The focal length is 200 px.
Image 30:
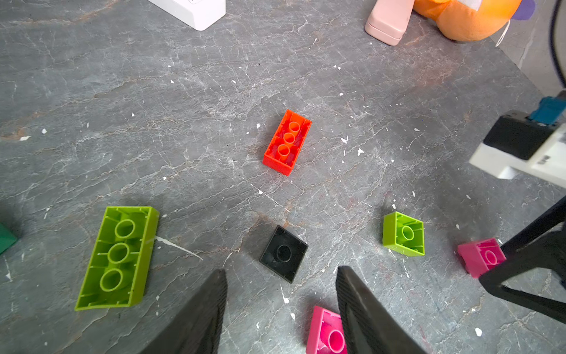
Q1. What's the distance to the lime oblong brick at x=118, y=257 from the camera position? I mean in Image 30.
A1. Close to 14.9 centimeters.

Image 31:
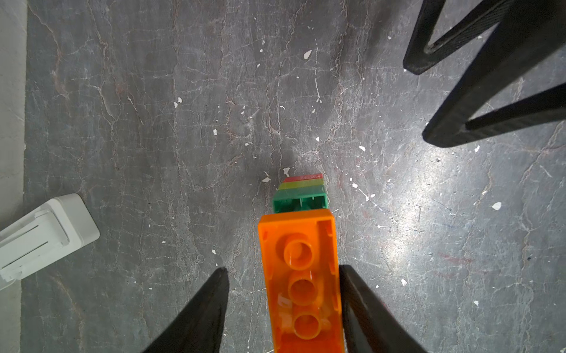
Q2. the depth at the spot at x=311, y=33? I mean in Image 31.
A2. About 19.1 centimeters from the camera.

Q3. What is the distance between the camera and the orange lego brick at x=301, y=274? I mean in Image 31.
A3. Looks like 8.4 centimeters.

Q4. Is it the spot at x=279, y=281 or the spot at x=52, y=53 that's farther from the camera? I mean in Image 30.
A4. Probably the spot at x=52, y=53.

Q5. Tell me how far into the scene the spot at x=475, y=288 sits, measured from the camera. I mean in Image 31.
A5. Somewhere near 20.2 centimeters.

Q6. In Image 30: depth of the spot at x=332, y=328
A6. The depth is 15.3 centimeters.

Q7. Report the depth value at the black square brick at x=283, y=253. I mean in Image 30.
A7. The black square brick at x=283, y=253 sits about 16.7 centimeters away.

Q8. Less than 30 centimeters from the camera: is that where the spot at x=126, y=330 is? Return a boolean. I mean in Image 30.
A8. true

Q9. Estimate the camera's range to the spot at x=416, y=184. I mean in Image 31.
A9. The spot at x=416, y=184 sits about 19.6 centimeters away.

